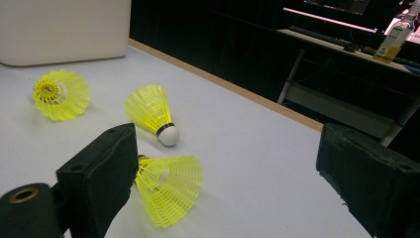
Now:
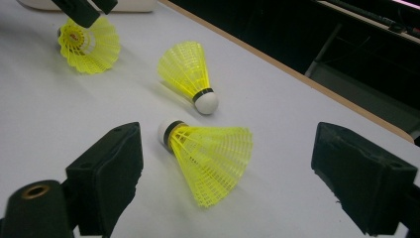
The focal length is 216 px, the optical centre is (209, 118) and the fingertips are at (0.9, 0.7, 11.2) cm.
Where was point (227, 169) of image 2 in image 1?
[184, 192]
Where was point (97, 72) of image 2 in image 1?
[70, 119]
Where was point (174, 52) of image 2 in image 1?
[137, 95]
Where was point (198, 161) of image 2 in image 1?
[159, 188]
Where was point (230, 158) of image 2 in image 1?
[186, 182]
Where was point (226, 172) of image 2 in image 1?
[184, 195]
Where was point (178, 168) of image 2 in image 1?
[140, 196]
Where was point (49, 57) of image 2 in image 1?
[23, 110]
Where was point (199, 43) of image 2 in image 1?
[159, 85]
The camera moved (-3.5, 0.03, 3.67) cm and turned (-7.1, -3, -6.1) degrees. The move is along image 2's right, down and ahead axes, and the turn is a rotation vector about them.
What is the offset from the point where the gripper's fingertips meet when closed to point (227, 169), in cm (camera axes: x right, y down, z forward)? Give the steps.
Same point in image 1: (184, 192)
Lens distortion: small
Without the rotation = (184, 192) rotated by (7.1, 3, 6.1) degrees = (190, 161)
Shift in x = 190 - 227 = -37 px
Pixels from centre = 190 - 209 = -19 px
Depth = (focal length · move right - pixels from centre · move ahead) / shift = (216 · (-3.5) - (-19) · 3.67) / (-37) = (-756 - (-69.73)) / (-37) = -686.27 / (-37) = 18.5 cm
Right of the camera = (x - centre x) · depth / focal length = (227 - 209) · 18.5 / 216 = 1.5 cm
Down from the camera = (y - centre y) · depth / focal length = (169 - 118) · 18.5 / 216 = 4.4 cm
From the fingertips = (right, down, depth) - fingertips = (1.5, 4.4, 18.5) - (0.9, 0.7, 11.2) = (0.6, 3.7, 7.3) cm
Would the fingertips close on that exact spot? no
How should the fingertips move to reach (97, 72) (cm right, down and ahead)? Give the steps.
Same point in image 1: (70, 119)
Lens distortion: small, but the parallax is too slight for a reliable depth
Estimated depth ≈ 25.3 cm
Right of the camera = (x - centre x) · depth / focal length = (97 - 209) · 25.3 / 216 = -13.1 cm
Down from the camera = (y - centre y) · depth / focal length = (72 - 118) · 25.3 / 216 = -5.4 cm
From the fingertips = (right, down, depth) - fingertips = (-13.1, -5.4, 25.3) - (0.9, 0.7, 11.2) = (-14.0, -6.1, 14.1) cm
Would the fingertips close on that exact spot? no
